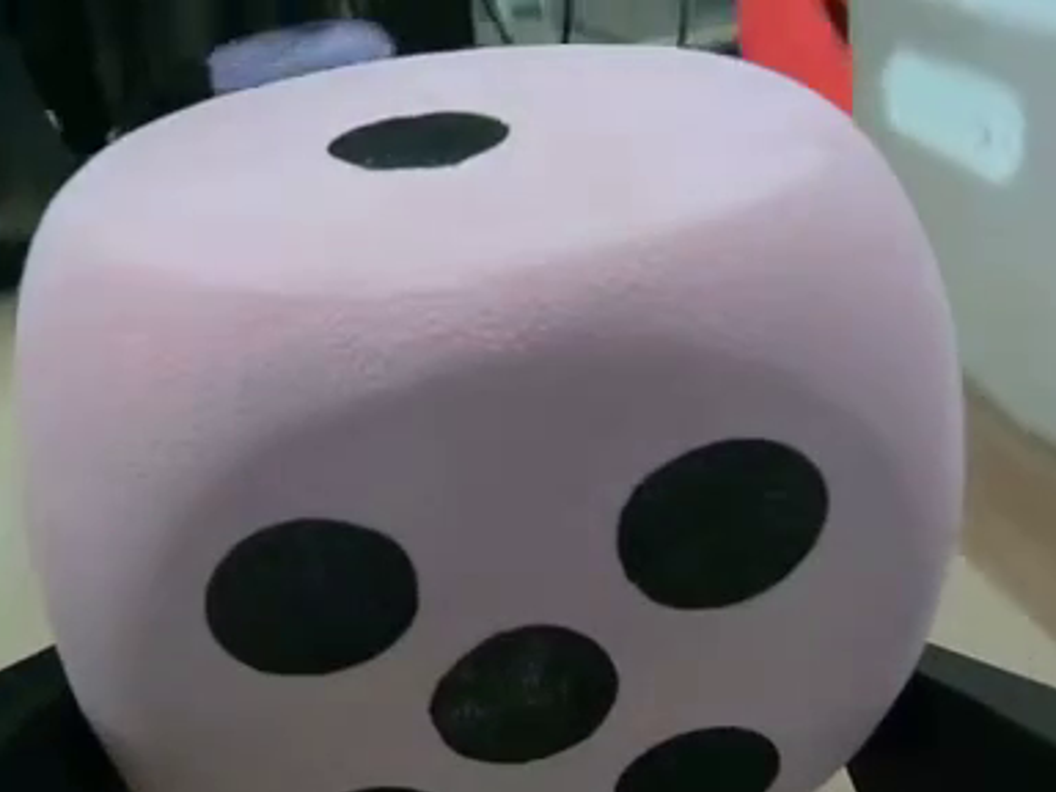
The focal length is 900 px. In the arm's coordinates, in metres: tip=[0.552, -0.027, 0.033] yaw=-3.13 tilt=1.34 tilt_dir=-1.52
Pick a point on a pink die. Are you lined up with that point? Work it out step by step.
Pink die: at (493, 471)
Where the gripper would land if it went straight down: (499, 650)
Offset right in the picture ≈ 0.004 m
Offset up in the picture ≈ -0.028 m (measured parallel to the ground, though from here the point appears above the landing spot)
Picture right, in the arm's axes = (cos(yaw), sin(yaw)) = (cos(-3.13), sin(-3.13)) = (-1.000, -0.012)
Picture up, in the arm's axes = (-sin(yaw), cos(yaw)) = (0.012, -1.000)
Move = offset right · picture right + offset up · picture up = 0.004 · (-1.000, -0.012) + (-0.028) · (0.012, -1.000) = (-0.004, 0.028) m
Target = tip + move = (0.552, -0.027) + (-0.004, 0.028) = (0.548, 0.001) m
Length of the move = √((-0.004)² + 0.028²) = 0.028 m
Lined up (within 0.02 m)? 0.028 ≥ 0.02, so no
